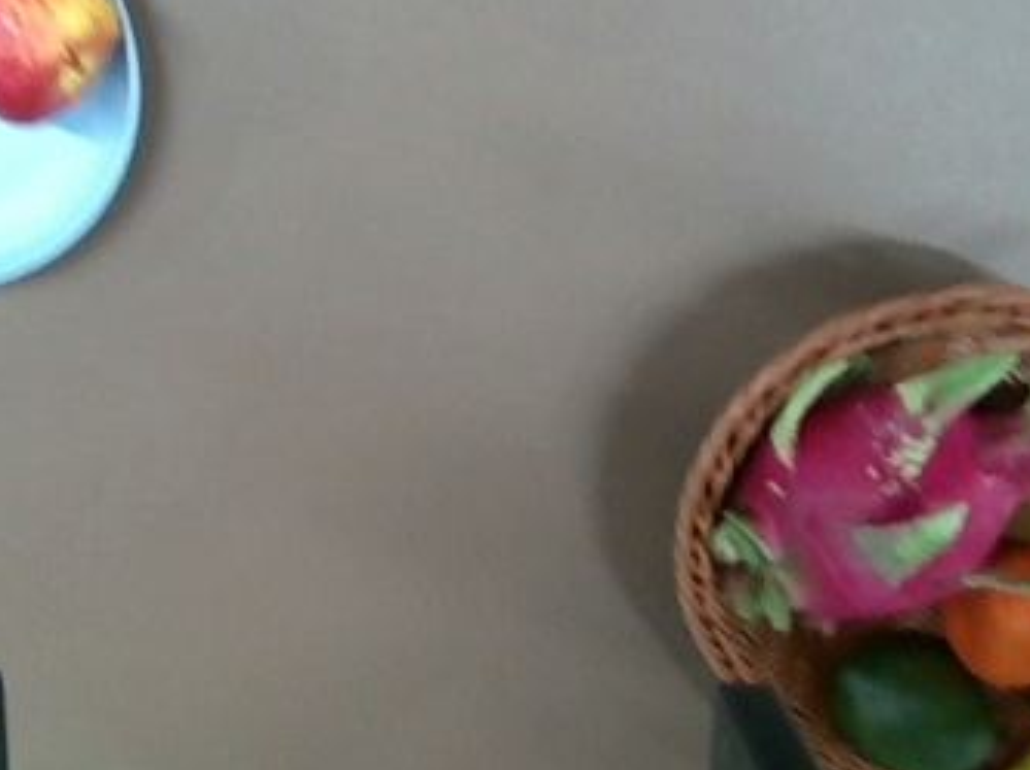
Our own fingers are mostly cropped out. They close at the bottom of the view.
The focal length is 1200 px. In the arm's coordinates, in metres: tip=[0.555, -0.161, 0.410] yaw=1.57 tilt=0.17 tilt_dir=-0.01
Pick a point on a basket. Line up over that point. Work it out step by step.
Basket: pixel (703, 521)
Where the gripper would land: (414, 205)
Gap right in the image ≈ 0.122 m
Gap up in the image ≈ -0.126 m
Image right, in the arm's axes = (cos(yaw), sin(yaw)) = (cos(1.57), sin(1.57)) = (0.001, 1.000)
Image up, in the arm's axes = (-sin(yaw), cos(yaw)) = (-1.000, 0.001)
Move = gap right * image right + gap up * image up = 0.122 * (0.001, 1.000) + (-0.126) * (-1.000, 0.001) = (0.126, 0.122) m
Goal = tip + move = (0.555, -0.161) + (0.126, 0.122) = (0.681, -0.039) m
Distance to move = sqrt(0.126^2 + 0.122^2) = 0.175 m
Lined up before the move (within 0.02 m)? 0.175 >= 0.02, so no
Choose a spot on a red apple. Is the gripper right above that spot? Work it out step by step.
Red apple: pixel (29, 29)
Where the gripper would land: (414, 205)
Gap right in the image ≈ -0.147 m
Gap up in the image ≈ 0.087 m
Image right, in the arm's axes = (cos(yaw), sin(yaw)) = (cos(1.57), sin(1.57)) = (0.001, 1.000)
Image up, in the arm's axes = (-sin(yaw), cos(yaw)) = (-1.000, 0.001)
Move = gap right * image right + gap up * image up = -0.147 * (0.001, 1.000) + 0.087 * (-1.000, 0.001) = (-0.087, -0.147) m
Goal = tip + move = (0.555, -0.161) + (-0.087, -0.147) = (0.468, -0.308) m
Distance to move = sqrt((-0.087)^2 + (-0.147)^2) = 0.171 m
Lined up (within 0.02 m)? 0.171 >= 0.02, so no
